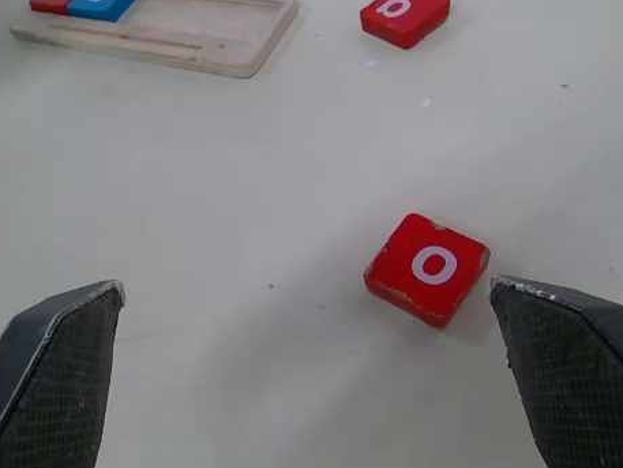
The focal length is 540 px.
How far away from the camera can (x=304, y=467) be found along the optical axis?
149mm

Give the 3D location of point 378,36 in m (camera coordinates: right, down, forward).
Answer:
(0.030, -0.091, 0.255)

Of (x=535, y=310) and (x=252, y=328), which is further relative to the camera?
(x=252, y=328)

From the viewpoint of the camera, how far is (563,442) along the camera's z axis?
0.08m

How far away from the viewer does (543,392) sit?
8.7cm

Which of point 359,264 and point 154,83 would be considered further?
point 154,83

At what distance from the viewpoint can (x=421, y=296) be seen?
0.557 feet

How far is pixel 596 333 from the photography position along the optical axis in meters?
0.07

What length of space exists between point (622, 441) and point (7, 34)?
36.2 cm

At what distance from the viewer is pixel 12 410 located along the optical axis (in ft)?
0.19

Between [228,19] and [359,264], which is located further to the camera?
[228,19]

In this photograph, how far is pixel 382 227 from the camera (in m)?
0.19

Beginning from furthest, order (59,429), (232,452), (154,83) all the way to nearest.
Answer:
(154,83)
(232,452)
(59,429)

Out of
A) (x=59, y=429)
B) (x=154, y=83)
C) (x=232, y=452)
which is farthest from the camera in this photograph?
(x=154, y=83)

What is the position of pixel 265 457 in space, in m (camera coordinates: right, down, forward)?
(-0.013, 0.065, 0.153)

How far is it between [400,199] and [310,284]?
0.151 ft

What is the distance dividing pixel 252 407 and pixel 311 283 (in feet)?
0.15

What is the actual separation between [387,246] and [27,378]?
0.441 feet

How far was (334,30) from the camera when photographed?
0.27 m

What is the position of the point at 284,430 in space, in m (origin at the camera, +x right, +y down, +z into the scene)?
(-0.008, 0.058, 0.157)

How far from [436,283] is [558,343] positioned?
0.09 m

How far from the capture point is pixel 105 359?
8.8cm

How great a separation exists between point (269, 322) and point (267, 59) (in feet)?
0.46
